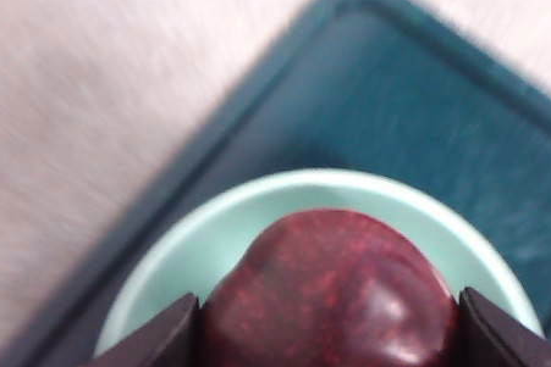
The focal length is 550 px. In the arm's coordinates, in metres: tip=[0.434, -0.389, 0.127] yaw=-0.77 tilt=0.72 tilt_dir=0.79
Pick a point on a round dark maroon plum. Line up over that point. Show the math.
Round dark maroon plum: pixel (331, 362)
Where the gripper would land: (336, 307)
Offset right in the image ≈ -0.001 m
Offset up in the image ≈ -0.012 m
Image right, in the arm's axes = (cos(yaw), sin(yaw)) = (cos(-0.77), sin(-0.77)) = (0.718, -0.696)
Image up, in the arm's axes = (-sin(yaw), cos(yaw)) = (0.696, 0.718)
Move = offset right × image right + offset up × image up = -0.001 × (0.718, -0.696) + (-0.012) × (0.696, 0.718) = (-0.009, -0.008) m
New position = tip + move = (0.434, -0.389) + (-0.009, -0.008) = (0.425, -0.397) m
Distance to move = √((-0.009)² + (-0.008)²) = 0.012 m
Lined up before moving (within 0.02 m)? 0.012 < 0.02, so yes
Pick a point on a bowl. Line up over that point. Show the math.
Bowl: pixel (204, 245)
Where the gripper would land: (336, 307)
Offset right in the image ≈ -0.038 m
Offset up in the image ≈ 0.023 m
Image right, in the arm's axes = (cos(yaw), sin(yaw)) = (cos(-0.77), sin(-0.77)) = (0.718, -0.696)
Image up, in the arm's axes = (-sin(yaw), cos(yaw)) = (0.696, 0.718)
Move = offset right × image right + offset up × image up = -0.038 × (0.718, -0.696) + 0.023 × (0.696, 0.718) = (-0.011, 0.043) m
New position = tip + move = (0.434, -0.389) + (-0.011, 0.043) = (0.423, -0.346) m
Distance to move = √((-0.011)² + 0.043²) = 0.044 m
Lined up before moving (within 0.02 m)? 0.044 ≥ 0.02, so no
